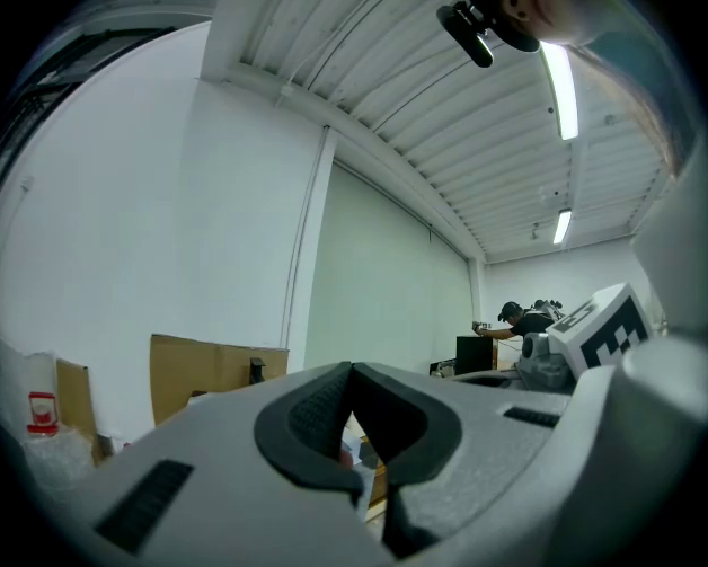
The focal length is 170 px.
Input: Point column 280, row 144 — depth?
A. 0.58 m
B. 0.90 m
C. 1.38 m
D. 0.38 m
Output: B. 0.90 m
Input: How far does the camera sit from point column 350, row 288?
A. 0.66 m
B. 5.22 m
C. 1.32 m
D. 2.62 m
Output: C. 1.32 m
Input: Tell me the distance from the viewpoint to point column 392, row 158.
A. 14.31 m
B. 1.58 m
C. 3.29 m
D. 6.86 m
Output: B. 1.58 m
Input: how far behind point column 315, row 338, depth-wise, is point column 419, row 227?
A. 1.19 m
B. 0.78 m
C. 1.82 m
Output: A. 1.19 m
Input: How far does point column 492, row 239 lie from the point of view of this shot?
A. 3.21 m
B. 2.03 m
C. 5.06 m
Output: A. 3.21 m
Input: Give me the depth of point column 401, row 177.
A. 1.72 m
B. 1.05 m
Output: A. 1.72 m
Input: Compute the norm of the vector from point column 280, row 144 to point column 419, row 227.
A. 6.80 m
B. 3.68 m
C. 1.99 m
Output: C. 1.99 m
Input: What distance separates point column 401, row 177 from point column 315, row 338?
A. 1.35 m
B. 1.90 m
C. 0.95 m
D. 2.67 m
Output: B. 1.90 m
